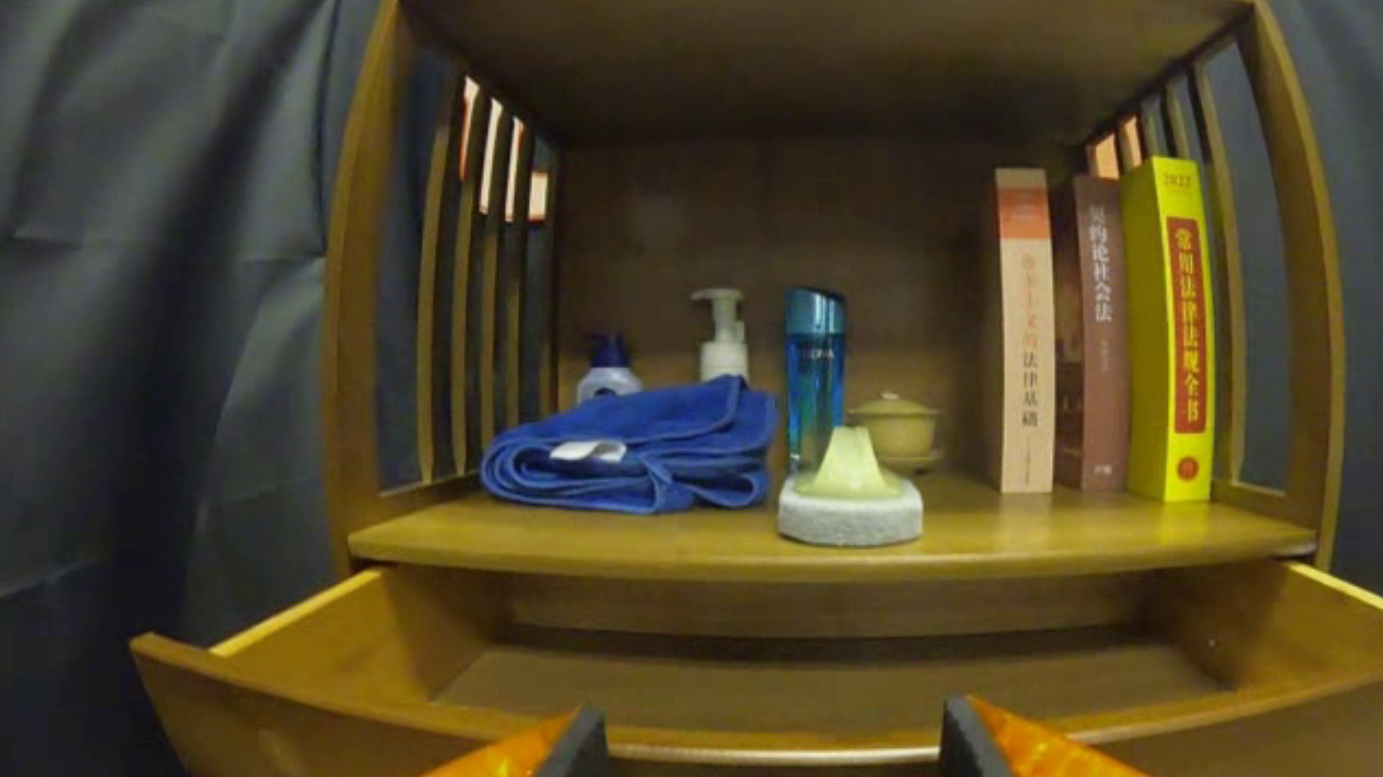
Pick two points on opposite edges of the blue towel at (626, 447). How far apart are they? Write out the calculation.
True size ≈ 20.1 cm
Edges: (485, 457), (771, 438)
Size in pixels = √((771 - 485)² + (457 - 438)²) = 287 px
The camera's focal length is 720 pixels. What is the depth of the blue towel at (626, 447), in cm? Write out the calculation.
Distance = focal length · true size / size in pixels = 720 · 20.1 / 287 = 50.4 cm
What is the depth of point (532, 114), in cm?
59.3
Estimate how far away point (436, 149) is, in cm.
45.4
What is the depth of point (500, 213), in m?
0.56
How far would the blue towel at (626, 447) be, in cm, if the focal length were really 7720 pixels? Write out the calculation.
Distance = focal length · true size / size in pixels = 7720 · 20.1 / 287 = 540.7 cm
